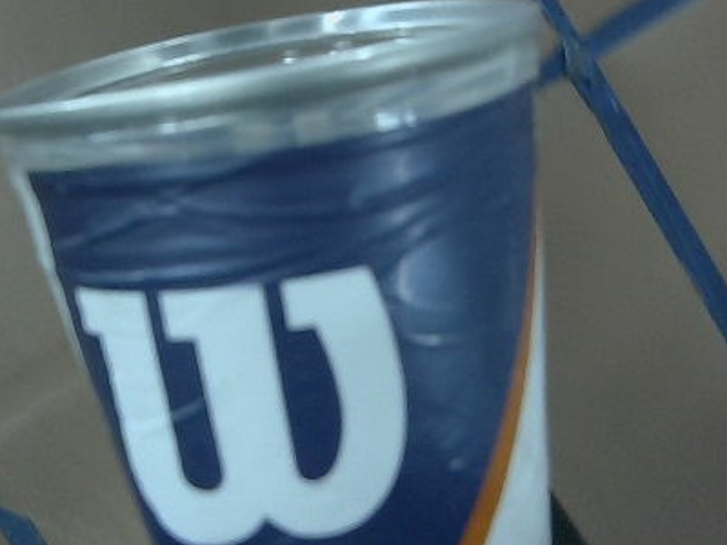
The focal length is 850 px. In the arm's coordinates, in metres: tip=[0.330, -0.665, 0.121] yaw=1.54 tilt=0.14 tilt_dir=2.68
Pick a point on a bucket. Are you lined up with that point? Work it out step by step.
Bucket: pixel (291, 376)
Where the gripper would land: (354, 518)
Offset right in the image ≈ -0.014 m
Offset up in the image ≈ 0.036 m
Image right, in the arm's axes = (cos(yaw), sin(yaw)) = (cos(1.54), sin(1.54)) = (0.031, 1.000)
Image up, in the arm's axes = (-sin(yaw), cos(yaw)) = (-1.000, 0.031)
Move = offset right × image right + offset up × image up = -0.014 × (0.031, 1.000) + 0.036 × (-1.000, 0.031) = (-0.036, -0.013) m
Goal = tip + move = (0.330, -0.665) + (-0.036, -0.013) = (0.294, -0.678) m
Distance to move = √((-0.036)² + (-0.013)²) = 0.038 m
Lined up (within 0.02 m)? 0.038 ≥ 0.02, so no
